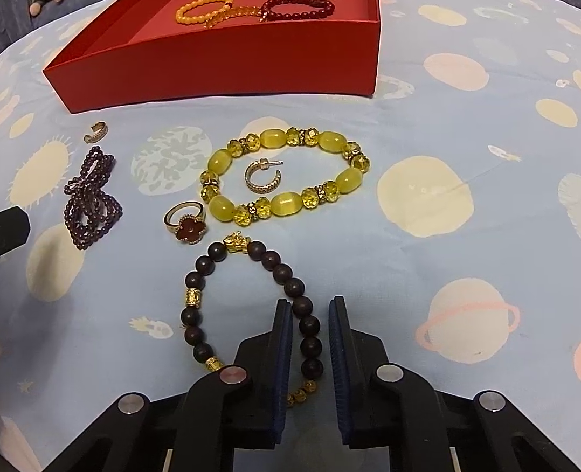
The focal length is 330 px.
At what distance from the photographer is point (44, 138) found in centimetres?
21.2

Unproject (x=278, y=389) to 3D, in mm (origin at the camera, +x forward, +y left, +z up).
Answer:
(75, 3, -37)

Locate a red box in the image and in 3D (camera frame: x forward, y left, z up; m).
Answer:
[223, 77], at (0.183, 0.042, 0.095)

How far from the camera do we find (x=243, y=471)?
0.324 feet

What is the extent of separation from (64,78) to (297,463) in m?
0.273

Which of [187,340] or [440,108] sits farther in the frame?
[440,108]

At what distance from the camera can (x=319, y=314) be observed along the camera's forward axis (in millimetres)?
126

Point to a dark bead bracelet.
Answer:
(201, 298)

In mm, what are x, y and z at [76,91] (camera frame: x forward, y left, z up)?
(198, 164, 107)

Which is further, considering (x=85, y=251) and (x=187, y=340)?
(x=85, y=251)

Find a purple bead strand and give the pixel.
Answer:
[91,201]

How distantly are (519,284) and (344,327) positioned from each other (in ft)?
0.279

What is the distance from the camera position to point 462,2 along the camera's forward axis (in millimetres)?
256

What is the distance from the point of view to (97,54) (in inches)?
6.60

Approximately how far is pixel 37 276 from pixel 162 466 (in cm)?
14.9

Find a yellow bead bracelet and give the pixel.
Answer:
(282, 174)

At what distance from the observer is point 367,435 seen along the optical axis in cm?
6.2

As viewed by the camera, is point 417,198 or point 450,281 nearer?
point 450,281

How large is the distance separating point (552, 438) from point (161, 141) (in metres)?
0.248

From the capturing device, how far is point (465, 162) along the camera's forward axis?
15.2 centimetres

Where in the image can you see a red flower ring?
(185,222)

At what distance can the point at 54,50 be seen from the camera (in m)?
0.320
